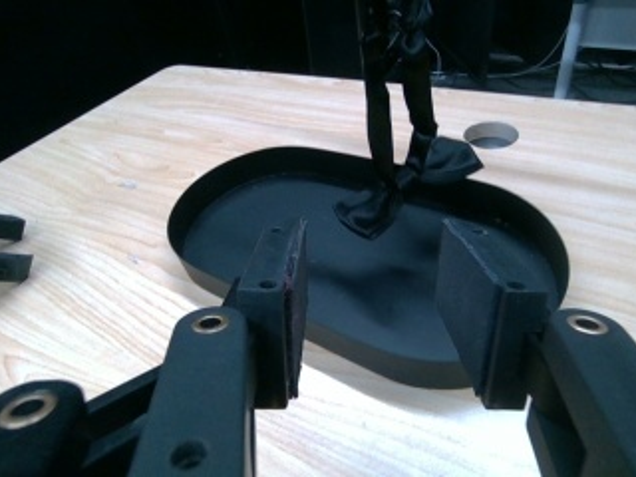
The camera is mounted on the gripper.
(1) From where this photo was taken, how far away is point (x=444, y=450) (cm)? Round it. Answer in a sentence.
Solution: From where the picture was taken, point (x=444, y=450) is about 21 cm away.
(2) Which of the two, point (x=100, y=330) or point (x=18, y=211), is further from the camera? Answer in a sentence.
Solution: In terms of distance to the camera, between point (x=100, y=330) and point (x=18, y=211) the larger belongs to point (x=18, y=211).
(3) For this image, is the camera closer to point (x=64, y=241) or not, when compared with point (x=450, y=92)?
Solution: yes
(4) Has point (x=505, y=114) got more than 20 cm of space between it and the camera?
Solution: yes
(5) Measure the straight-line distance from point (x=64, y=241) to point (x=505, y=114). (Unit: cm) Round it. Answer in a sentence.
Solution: The direct distance between point (x=64, y=241) and point (x=505, y=114) works out to 44 cm.
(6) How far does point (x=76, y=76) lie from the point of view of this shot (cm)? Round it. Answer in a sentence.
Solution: The picture puts point (x=76, y=76) at a depth of 123 cm.
